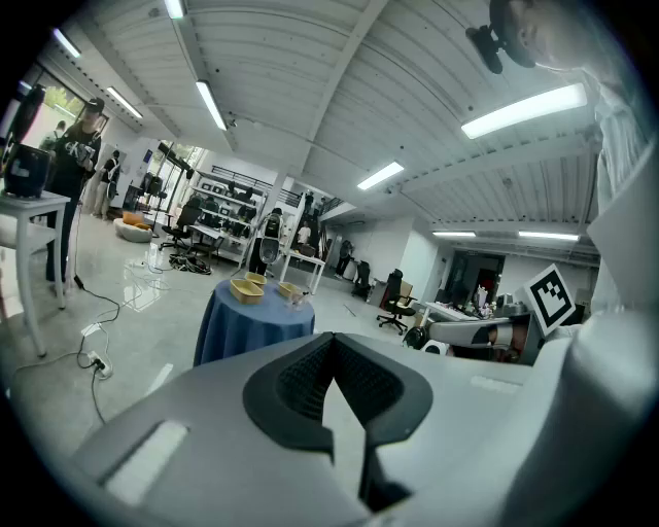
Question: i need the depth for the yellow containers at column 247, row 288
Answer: About 0.70 m from the camera.

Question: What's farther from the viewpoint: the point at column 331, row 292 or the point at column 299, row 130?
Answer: The point at column 331, row 292 lies farther out.

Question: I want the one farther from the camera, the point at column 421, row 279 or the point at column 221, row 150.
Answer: It would be the point at column 421, row 279.

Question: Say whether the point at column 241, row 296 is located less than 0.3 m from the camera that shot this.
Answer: no

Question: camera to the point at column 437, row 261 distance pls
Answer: I'd estimate 4.56 m.

